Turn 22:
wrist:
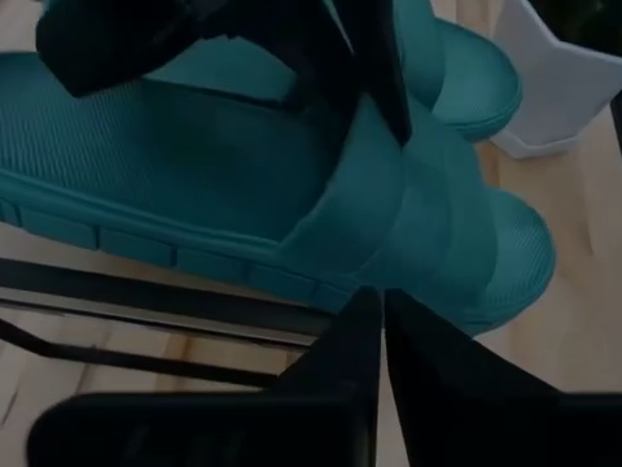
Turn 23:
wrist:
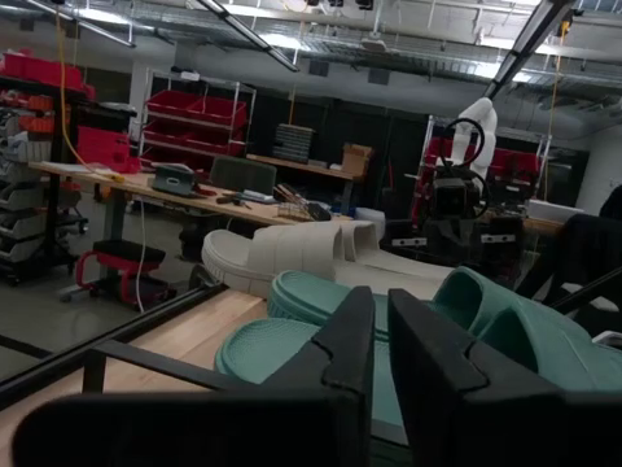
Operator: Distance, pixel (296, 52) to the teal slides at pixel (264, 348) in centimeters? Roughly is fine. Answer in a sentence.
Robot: The 3D distance between pixel (296, 52) and the teal slides at pixel (264, 348) comes to 577 cm.
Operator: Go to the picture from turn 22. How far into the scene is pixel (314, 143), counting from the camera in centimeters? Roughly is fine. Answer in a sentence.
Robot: The range from the camera to pixel (314, 143) is 17 cm.
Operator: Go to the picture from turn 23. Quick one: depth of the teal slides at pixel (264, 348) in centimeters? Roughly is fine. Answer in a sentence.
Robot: Relative to the camera, the teal slides at pixel (264, 348) sits at a depth of 21 cm.
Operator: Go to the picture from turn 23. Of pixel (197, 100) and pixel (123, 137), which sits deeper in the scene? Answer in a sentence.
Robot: Given pixel (197, 100) and pixel (123, 137), the farther one from the lens is pixel (197, 100).
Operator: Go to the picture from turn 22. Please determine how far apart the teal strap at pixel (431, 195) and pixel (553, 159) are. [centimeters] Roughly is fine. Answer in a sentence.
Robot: The straight-line distance between the teal strap at pixel (431, 195) and pixel (553, 159) is 37 cm.
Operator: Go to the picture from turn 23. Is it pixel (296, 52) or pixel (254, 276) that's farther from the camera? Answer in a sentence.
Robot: In terms of distance to the camera, between pixel (296, 52) and pixel (254, 276) the larger belongs to pixel (296, 52).
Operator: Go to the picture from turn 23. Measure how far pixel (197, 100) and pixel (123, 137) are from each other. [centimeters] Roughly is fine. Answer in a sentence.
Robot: The segment joining pixel (197, 100) and pixel (123, 137) has a length of 297 cm.
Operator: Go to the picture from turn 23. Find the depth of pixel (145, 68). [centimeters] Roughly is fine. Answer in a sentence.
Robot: From where the picture was taken, pixel (145, 68) is about 579 cm away.
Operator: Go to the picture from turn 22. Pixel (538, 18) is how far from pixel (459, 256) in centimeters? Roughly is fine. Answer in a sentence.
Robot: As the crow flies, pixel (459, 256) to pixel (538, 18) is 28 cm.
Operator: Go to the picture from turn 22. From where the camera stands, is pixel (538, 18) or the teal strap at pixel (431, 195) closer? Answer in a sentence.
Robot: From the camera's viewpoint, the closer of pixel (538, 18) and the teal strap at pixel (431, 195) is the teal strap at pixel (431, 195).
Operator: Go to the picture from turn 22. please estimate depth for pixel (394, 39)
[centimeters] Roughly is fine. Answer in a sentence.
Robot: The estimated depth of pixel (394, 39) from the camera is 14 cm.
